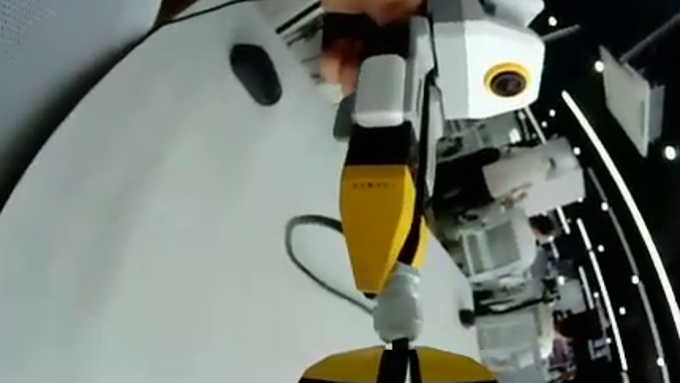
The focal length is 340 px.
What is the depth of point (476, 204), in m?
3.654
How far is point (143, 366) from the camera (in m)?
0.177
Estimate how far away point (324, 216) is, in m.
0.498
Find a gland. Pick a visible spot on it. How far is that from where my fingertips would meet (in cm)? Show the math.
Where the fingertips would meet: at (397, 340), depth ≈ 12.5 cm
Gland: at (399, 303), depth ≈ 11.6 cm
Forward = object depth - fingertip depth = 11.6 - 12.5 = -0.9 cm
Right of the fingertips ≈ 0.0 cm
Down from the fingertips ≈ -2.0 cm
Straight-line distance = √(forward² + right² + down²) = √((-0.9)² + 0.0² + (-2.0)²) = 2.2 cm
